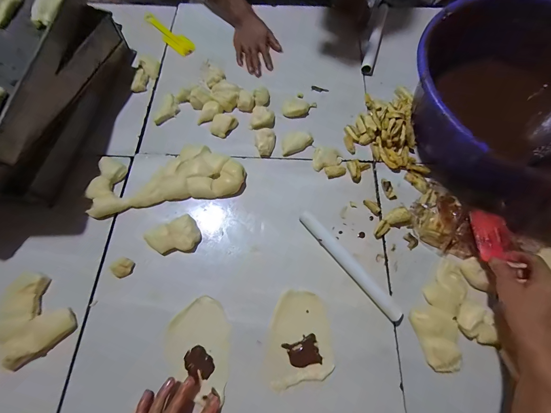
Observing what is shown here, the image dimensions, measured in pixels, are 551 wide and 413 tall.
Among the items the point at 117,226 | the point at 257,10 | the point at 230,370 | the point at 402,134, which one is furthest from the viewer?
the point at 257,10

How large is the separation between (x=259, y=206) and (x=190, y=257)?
0.498 feet

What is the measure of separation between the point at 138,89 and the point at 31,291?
0.444 meters

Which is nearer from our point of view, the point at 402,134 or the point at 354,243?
the point at 354,243

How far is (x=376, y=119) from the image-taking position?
536 millimetres

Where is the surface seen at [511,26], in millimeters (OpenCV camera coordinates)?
(527, -402, 558)

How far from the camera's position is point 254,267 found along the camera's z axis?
43.1 cm

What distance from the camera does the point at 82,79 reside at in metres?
0.482

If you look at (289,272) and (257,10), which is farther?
(257,10)

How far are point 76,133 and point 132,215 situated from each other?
0.202 meters

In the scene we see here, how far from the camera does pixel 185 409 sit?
352mm

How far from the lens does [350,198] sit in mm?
491

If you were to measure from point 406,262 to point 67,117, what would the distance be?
67.8 cm

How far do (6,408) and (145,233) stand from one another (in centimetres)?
34.0

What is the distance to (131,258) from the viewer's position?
1.401 feet

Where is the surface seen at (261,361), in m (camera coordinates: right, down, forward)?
(-0.021, 0.242, 0.389)

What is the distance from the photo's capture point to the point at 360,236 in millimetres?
463

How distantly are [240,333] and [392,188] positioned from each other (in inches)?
14.87

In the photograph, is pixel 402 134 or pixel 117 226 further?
pixel 402 134

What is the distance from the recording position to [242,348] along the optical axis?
391 millimetres

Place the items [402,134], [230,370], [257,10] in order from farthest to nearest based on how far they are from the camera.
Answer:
[257,10], [402,134], [230,370]

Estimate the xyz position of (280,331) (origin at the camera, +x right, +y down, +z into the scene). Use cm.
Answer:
(0.7, 20.1, 40.2)

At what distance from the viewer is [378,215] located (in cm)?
47.6
